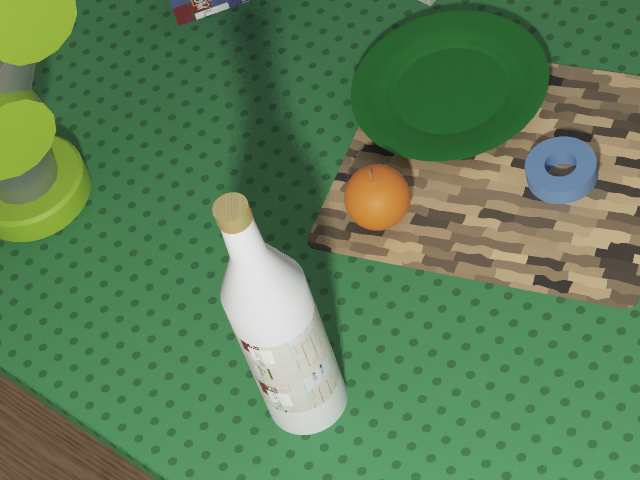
how wide would u say the plate is
In m, please. Roughly is fine. Answer in JSON. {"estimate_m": 0.2}
the depth at the roll of tape (m)? Roughly is fine. Answer in JSON. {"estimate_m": 1.7}
Let me know whether the roll of tape exceeds 0.11 meters in width. Answer in JSON. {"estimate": false}
width check, the bottle vs 0.05 meters: is it wider
Answer in JSON. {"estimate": true}
